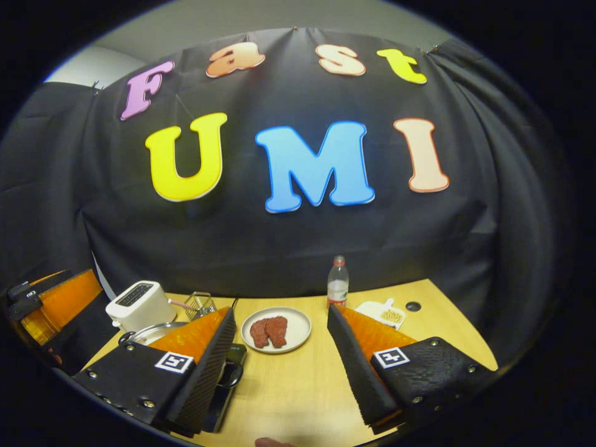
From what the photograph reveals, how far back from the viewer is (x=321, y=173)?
0.609 metres

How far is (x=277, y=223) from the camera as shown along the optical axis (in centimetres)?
64.5

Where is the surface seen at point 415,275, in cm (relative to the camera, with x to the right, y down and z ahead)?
(48.1, 23.1, 67.9)

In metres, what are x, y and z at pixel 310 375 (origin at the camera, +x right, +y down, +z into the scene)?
(0.043, 0.402, 0.336)

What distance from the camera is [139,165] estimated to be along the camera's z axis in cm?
54.7

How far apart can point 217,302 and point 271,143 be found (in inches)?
26.35

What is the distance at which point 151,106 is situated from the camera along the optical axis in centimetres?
52.3

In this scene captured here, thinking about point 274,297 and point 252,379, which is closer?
point 252,379

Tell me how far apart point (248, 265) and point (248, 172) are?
360 mm

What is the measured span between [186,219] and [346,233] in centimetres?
54.5

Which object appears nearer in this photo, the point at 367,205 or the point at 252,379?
the point at 252,379

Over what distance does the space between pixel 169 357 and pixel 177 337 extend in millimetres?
30

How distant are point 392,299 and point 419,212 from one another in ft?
1.143

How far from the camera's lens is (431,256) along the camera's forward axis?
2.152 ft

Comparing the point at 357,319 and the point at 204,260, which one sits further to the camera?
the point at 204,260

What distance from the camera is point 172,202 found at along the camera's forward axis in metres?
0.586

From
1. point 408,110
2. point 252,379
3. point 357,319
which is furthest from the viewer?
point 408,110

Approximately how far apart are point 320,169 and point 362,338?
1.897 feet

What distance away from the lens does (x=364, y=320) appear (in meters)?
0.114

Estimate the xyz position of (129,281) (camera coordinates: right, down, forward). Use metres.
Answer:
(-0.653, 0.258, 0.541)

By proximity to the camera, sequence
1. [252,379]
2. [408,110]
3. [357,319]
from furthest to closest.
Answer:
[408,110] → [252,379] → [357,319]

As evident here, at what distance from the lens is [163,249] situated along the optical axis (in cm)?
60.7

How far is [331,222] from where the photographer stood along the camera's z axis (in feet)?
2.109
